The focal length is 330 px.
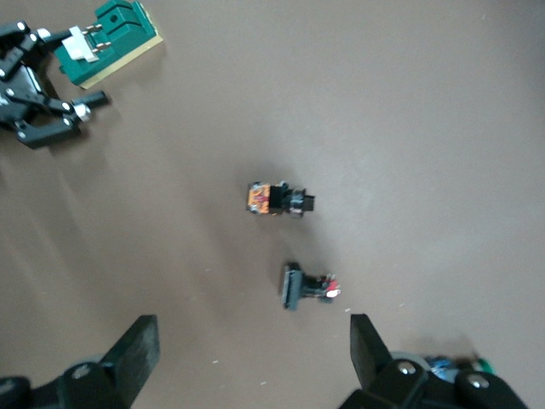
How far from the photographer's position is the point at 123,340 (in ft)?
0.407

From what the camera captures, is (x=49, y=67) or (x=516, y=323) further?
(x=49, y=67)

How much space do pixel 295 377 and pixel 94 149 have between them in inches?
15.52

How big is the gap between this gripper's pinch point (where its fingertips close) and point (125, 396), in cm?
6.4

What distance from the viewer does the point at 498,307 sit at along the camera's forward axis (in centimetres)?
39.2

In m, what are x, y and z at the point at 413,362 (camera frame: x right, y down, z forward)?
(0.045, 0.051, 0.105)

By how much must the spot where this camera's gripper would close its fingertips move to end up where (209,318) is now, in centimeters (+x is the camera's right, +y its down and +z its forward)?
(-7.4, 8.6, 26.1)

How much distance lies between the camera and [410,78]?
0.386m

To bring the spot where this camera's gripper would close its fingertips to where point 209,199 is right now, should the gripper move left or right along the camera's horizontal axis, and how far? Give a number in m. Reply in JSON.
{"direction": "left", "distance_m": 0.072}

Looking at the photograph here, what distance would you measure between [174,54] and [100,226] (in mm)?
240

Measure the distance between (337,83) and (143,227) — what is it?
11.96 inches

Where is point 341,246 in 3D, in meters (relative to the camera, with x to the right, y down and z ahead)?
(0.082, 0.050, 0.404)

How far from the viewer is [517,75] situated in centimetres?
37.5

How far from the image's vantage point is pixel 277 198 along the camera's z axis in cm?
38.0

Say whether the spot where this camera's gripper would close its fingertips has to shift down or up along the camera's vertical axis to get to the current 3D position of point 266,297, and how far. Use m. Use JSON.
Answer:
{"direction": "down", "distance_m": 0.057}

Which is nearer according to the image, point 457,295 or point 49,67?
point 457,295

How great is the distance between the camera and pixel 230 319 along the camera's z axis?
423mm

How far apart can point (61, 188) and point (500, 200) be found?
0.551 meters

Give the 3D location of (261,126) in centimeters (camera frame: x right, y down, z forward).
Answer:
(-1.7, -9.7, 40.4)

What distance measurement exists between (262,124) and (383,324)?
0.287m

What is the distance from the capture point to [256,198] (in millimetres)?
384

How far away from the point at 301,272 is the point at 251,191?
0.113 meters

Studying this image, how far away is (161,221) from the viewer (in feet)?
1.389

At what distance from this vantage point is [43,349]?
45.0 cm

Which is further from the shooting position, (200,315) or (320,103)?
(200,315)
